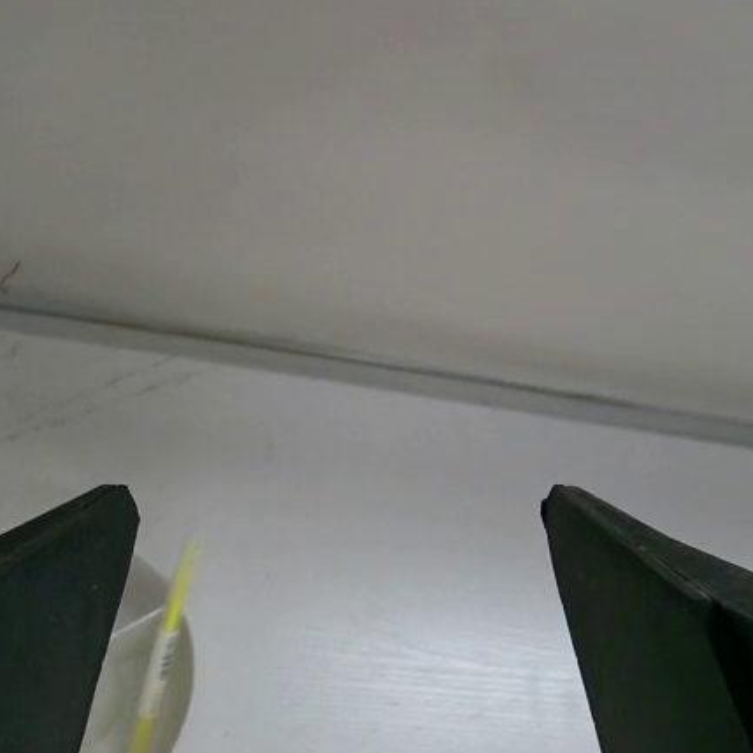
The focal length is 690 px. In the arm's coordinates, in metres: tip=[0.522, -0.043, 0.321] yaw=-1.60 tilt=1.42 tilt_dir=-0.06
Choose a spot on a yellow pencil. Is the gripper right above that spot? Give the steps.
Yellow pencil: at (160, 660)
Where the gripper would land: (273, 707)
Error right in the picture ≈ -0.058 m
Error up in the picture ≈ 0.007 m
Picture right, in the arm's axes = (cos(yaw), sin(yaw)) = (cos(-1.60), sin(-1.60)) = (-0.029, -1.000)
Picture up, in the arm's axes = (-sin(yaw), cos(yaw)) = (1.000, -0.029)
Move = error right * picture right + error up * picture up = -0.058 * (-0.029, -1.000) + 0.007 * (1.000, -0.029) = (0.009, 0.058) m
New position = tip + move = (0.522, -0.043) + (0.009, 0.058) = (0.531, 0.015) m
Length of the move = sqrt(0.009^2 + 0.058^2) = 0.059 m
Lined up (within 0.02 m)? 0.059 >= 0.02, so no
